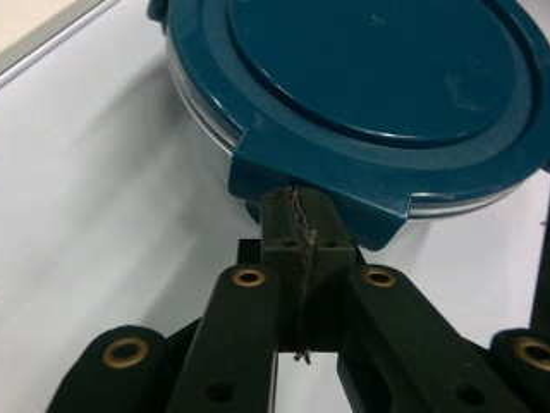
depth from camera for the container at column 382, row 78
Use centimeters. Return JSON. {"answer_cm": 11.0}
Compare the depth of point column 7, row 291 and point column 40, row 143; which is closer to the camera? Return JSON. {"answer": "point column 7, row 291"}
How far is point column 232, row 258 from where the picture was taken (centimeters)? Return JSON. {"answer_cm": 15.8}
